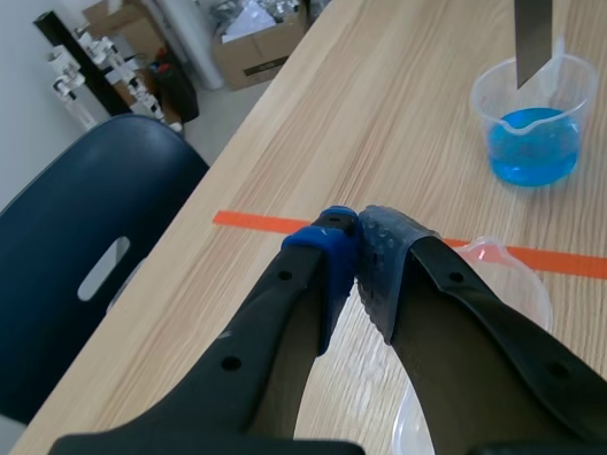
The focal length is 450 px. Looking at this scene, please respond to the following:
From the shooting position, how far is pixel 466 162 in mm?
453

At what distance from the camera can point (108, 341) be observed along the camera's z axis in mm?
476

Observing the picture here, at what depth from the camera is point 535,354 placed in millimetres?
66

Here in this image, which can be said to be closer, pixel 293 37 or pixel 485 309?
pixel 485 309

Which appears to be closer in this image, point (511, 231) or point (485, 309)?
point (485, 309)

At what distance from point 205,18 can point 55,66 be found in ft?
3.282

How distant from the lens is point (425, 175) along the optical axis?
0.462 metres

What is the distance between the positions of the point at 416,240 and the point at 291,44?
222.4 centimetres

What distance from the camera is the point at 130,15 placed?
225.6 cm

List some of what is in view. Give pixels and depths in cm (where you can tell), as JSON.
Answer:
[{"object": "plate", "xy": [537, 8], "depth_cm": 30.0}, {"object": "blue cup", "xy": [532, 122]}]

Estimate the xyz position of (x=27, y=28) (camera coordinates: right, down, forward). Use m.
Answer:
(-1.178, -0.851, 1.947)

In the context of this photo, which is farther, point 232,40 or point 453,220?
point 232,40

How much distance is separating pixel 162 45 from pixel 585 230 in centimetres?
244.0

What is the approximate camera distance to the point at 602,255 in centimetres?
33.9

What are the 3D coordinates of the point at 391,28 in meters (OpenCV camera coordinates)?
(0.134, -0.304, 0.687)

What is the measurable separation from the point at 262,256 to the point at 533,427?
0.419m

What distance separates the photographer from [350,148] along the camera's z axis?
0.536 m

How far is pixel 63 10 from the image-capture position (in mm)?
2196
